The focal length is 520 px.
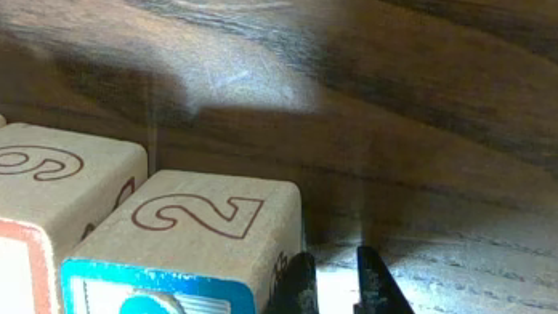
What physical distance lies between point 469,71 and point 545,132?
17mm

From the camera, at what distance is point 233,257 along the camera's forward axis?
0.08m

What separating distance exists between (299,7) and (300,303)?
47 millimetres

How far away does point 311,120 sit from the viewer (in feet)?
0.30

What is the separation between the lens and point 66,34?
0.10 meters

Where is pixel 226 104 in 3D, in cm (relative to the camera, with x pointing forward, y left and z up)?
(9.6, 0.9, 1.0)

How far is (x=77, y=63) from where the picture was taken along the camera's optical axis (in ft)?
0.33

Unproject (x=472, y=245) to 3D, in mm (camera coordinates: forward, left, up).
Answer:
(95, -36, -16)

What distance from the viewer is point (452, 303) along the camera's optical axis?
10.1 cm

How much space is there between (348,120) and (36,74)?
61mm

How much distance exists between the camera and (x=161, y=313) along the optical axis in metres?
0.08

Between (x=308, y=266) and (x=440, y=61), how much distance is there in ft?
0.13

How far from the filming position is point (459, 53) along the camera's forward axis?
8.2cm

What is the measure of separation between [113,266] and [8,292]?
1.9 centimetres

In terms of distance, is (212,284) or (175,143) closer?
(212,284)

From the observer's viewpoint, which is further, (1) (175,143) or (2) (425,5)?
(1) (175,143)

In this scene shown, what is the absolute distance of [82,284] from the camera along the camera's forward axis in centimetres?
8.0

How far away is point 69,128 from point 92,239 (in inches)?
1.26

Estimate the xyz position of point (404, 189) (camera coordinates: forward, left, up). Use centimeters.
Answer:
(9.4, -2.3, -0.6)

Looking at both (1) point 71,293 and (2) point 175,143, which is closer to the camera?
(1) point 71,293

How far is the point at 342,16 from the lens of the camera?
0.08 meters
